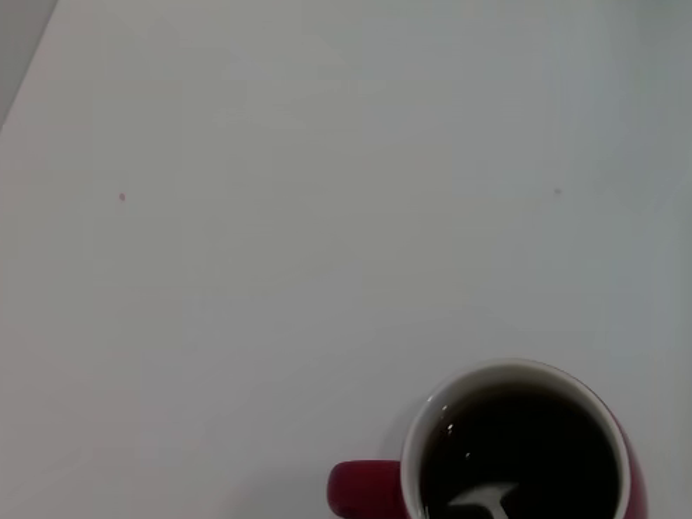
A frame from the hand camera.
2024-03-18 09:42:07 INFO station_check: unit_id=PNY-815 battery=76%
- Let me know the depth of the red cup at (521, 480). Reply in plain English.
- 36.5 cm or so.
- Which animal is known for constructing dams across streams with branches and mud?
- The beaver.
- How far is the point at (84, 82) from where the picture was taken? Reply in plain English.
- 57.2 cm.
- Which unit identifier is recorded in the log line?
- PNY-815
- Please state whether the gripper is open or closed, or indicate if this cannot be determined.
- Cannot be determined; no gripper is visible.
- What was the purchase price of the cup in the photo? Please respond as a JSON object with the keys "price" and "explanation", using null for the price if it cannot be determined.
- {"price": null, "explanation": "The purchase price of the cup cannot be determined from the photo."}
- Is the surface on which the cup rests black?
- No.
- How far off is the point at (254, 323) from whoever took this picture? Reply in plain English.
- Its depth is about 45.7 cm.
